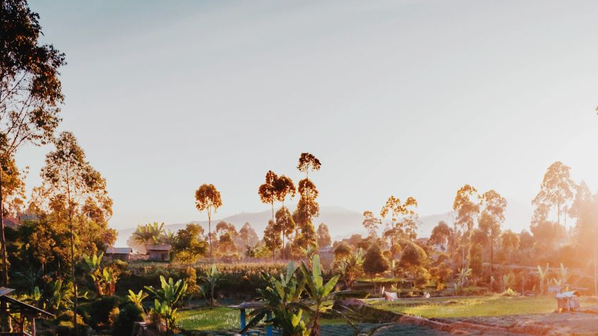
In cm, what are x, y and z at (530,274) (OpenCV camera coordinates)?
(2540, 1174, 5857)

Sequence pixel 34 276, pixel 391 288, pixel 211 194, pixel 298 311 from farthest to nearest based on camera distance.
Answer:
pixel 211 194 → pixel 391 288 → pixel 34 276 → pixel 298 311

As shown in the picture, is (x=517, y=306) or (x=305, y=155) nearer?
(x=517, y=306)

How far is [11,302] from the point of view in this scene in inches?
686

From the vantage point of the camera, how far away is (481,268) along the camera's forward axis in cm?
6512

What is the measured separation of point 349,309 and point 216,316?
998 cm

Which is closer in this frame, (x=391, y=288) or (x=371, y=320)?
(x=371, y=320)

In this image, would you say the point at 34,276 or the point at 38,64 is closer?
the point at 38,64

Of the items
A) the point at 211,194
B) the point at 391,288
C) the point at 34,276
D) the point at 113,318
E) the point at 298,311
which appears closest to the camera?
the point at 298,311

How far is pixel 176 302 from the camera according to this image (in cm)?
3573

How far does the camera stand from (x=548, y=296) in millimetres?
47753

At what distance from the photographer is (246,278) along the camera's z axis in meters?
55.6

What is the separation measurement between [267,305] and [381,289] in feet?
109

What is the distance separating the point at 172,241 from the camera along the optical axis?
63988mm

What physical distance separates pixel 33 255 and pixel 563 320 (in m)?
44.9

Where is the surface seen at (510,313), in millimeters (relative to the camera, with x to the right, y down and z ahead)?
(13369, 9226, 33851)

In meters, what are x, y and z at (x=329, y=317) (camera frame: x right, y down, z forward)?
(2.33, 11.03, 40.59)

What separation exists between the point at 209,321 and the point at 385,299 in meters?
15.9

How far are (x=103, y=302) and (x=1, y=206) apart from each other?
18438 mm

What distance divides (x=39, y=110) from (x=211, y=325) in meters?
19.4

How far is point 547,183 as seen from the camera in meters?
61.6

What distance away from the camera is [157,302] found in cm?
3301

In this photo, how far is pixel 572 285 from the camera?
53465 mm
